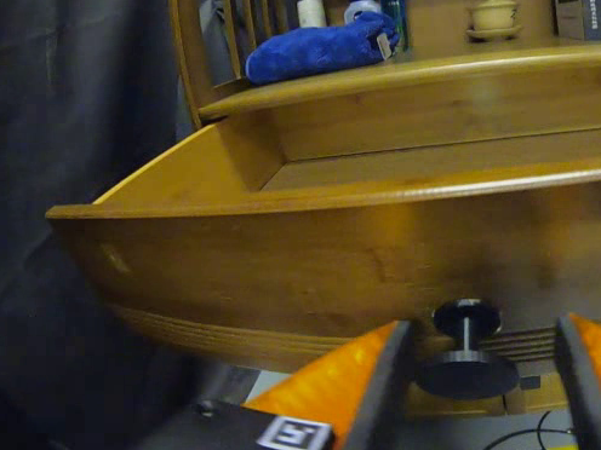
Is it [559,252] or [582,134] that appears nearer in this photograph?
[559,252]

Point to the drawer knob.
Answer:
(467, 352)

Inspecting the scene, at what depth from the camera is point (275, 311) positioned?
0.20 meters

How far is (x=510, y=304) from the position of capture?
0.15 meters

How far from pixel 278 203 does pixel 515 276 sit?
3.86 inches

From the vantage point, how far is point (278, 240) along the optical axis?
0.17 m

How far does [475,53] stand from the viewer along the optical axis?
0.35 metres

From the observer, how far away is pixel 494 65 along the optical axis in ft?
0.90

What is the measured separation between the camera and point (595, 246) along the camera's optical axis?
11.6 centimetres

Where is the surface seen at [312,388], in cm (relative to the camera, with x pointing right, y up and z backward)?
(-0.2, -5.4, -10.7)

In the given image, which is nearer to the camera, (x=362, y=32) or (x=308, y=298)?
(x=308, y=298)

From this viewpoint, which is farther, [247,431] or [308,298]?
[308,298]

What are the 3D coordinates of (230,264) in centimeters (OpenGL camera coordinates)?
(-3.5, -2.2, -19.2)

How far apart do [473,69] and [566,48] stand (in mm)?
118

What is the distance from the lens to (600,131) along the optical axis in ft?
1.14

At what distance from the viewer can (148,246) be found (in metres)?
0.21

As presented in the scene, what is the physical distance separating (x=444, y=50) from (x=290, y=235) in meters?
0.46

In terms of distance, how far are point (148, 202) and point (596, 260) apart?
0.33 m
